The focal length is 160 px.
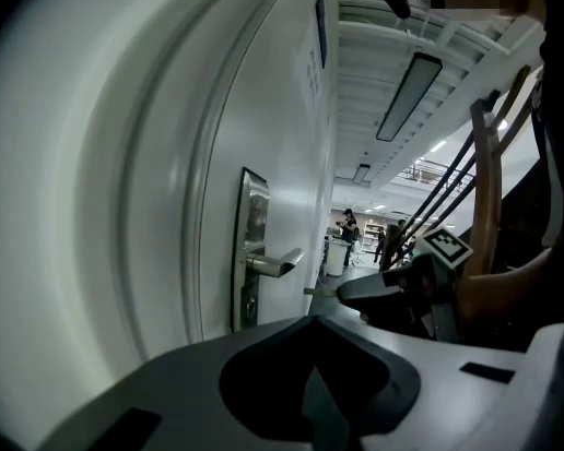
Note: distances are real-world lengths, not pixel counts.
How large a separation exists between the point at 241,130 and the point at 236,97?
37 millimetres

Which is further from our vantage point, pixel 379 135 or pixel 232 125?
pixel 379 135

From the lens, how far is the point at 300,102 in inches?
14.47

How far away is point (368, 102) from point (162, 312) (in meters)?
2.317

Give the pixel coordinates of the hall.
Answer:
(347, 226)

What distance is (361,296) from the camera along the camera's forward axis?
17.7 cm

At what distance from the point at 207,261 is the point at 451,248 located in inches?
11.93

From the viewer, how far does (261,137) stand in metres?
0.234

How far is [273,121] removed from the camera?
26.0cm

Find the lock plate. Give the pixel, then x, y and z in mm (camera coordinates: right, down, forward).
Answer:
(251,246), at (-43, 29, 235)

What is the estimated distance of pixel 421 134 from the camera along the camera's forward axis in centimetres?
157.1

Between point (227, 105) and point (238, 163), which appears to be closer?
point (227, 105)

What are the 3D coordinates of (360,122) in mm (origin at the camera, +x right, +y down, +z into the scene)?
(1030, -1456, 1939)

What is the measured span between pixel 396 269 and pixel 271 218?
0.767 feet

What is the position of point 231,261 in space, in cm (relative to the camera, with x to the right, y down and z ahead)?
(-6.6, 4.5, 20.8)

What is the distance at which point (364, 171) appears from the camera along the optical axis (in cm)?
279.6

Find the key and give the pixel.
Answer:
(316,291)

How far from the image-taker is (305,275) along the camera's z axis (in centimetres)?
94.5

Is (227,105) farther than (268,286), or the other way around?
(268,286)

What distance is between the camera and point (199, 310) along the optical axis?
0.498ft
